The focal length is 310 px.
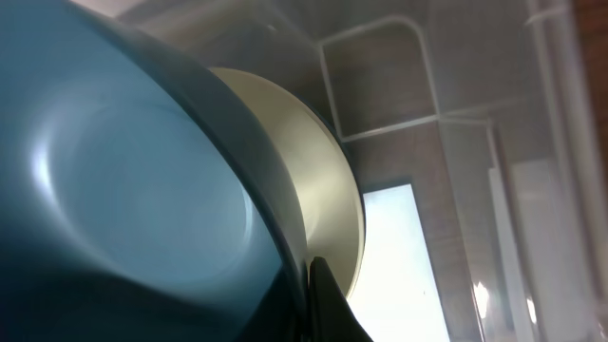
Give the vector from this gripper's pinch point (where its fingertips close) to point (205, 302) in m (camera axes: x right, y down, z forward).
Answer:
(-0.045, 0.029, 0.052)

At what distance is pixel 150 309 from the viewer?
148mm

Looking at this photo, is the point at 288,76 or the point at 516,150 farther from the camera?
the point at 288,76

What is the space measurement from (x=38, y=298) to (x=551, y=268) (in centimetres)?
29.0

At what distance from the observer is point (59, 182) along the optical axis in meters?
0.14

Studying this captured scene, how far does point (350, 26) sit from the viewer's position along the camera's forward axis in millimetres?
219

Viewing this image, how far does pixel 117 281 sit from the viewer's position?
0.15 m

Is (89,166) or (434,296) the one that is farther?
(434,296)

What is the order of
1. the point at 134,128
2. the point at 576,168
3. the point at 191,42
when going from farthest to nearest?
the point at 191,42
the point at 576,168
the point at 134,128

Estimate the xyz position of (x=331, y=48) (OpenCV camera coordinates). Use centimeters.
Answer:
(2.2, -8.8, 22.4)

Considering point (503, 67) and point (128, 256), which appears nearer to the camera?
point (128, 256)

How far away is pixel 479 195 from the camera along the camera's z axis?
208 mm

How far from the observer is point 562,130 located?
191 mm

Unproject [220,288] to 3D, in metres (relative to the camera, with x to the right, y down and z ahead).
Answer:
(-0.038, 0.056, 0.144)

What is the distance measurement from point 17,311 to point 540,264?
29.0 cm

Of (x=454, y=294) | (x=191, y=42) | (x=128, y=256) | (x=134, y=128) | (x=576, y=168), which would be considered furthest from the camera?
(x=191, y=42)

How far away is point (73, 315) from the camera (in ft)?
0.46

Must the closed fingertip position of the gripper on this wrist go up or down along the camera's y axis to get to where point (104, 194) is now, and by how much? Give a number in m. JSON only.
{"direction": "up", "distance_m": 0.024}

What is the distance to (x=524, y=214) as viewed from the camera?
202 mm

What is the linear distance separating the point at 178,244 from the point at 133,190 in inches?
1.25

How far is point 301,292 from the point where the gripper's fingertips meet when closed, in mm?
25

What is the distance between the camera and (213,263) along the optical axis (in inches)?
5.62

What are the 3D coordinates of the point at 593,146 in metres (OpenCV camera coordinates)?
(0.179, -0.014, 0.187)

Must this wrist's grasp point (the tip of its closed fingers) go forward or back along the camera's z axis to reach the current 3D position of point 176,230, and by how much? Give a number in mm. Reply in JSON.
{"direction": "forward", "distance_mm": 46}

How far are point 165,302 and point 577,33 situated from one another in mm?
276

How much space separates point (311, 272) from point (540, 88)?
0.20 meters

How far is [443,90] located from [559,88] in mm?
66
